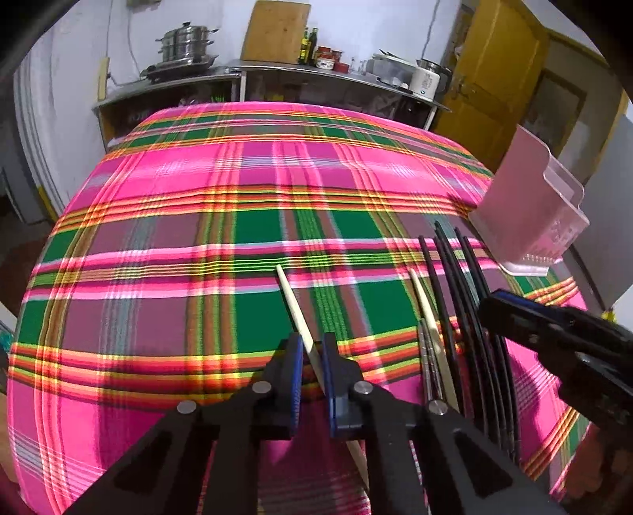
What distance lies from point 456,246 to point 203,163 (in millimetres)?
269

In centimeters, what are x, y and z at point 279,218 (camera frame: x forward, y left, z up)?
(18.3, 2.6, 4.5)

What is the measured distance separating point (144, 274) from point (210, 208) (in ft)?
0.248

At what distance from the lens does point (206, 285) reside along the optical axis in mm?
139

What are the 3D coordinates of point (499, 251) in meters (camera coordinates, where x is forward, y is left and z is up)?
(0.212, -0.206, 0.029)

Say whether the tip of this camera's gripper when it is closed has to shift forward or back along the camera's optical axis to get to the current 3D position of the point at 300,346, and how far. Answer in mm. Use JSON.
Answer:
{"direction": "back", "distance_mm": 21}

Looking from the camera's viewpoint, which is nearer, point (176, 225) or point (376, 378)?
point (376, 378)

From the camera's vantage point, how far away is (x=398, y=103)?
1.205m

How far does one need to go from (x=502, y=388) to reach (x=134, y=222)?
31.5cm

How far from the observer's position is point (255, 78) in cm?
96.1

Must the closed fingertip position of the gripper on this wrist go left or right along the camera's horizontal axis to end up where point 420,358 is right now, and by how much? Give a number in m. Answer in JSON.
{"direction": "right", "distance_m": 0.067}

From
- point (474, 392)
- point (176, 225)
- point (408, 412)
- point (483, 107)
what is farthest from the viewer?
point (483, 107)

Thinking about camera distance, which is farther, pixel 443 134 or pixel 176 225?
pixel 443 134

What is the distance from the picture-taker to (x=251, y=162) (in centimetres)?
22.7

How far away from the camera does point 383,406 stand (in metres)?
0.069

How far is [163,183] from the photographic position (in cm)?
18.8

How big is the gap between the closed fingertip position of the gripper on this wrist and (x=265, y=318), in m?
0.030

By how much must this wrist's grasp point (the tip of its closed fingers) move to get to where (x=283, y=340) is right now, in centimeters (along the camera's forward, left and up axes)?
(-0.1, 1.6, 0.1)

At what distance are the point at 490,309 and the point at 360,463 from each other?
105mm

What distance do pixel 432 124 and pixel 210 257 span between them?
1.624 metres

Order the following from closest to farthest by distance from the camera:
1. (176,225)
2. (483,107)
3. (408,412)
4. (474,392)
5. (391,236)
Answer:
1. (408,412)
2. (474,392)
3. (176,225)
4. (391,236)
5. (483,107)

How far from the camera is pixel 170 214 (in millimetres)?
166

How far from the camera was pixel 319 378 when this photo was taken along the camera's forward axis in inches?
4.70

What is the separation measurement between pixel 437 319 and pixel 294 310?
10.1 centimetres

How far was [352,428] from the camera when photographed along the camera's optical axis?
2.57 inches

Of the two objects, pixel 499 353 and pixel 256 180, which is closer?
pixel 499 353

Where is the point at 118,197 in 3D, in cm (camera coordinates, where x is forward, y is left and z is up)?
(16.8, 18.8, 7.7)
